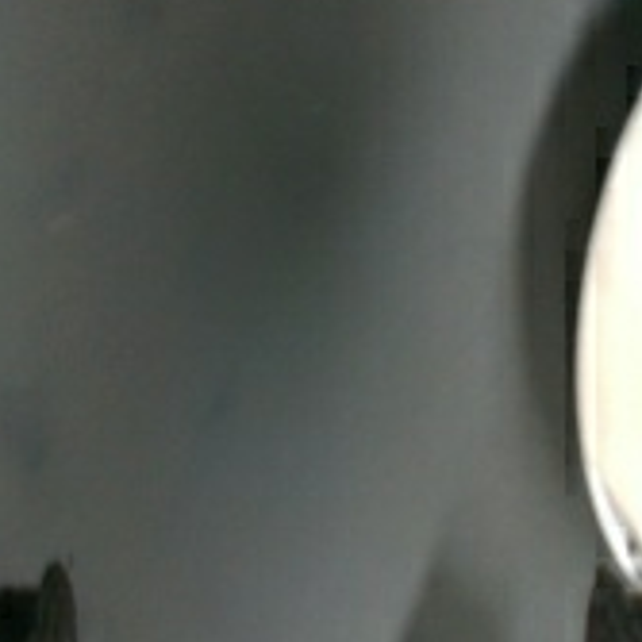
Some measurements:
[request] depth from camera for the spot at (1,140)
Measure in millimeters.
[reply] 131 millimeters
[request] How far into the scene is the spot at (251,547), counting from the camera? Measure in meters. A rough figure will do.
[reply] 0.15 meters
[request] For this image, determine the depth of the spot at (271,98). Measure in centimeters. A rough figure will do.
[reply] 14 centimeters
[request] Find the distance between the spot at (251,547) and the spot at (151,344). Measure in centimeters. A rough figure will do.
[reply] 4 centimeters
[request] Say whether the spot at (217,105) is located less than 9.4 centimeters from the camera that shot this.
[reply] No
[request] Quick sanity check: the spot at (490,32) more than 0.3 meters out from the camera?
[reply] No
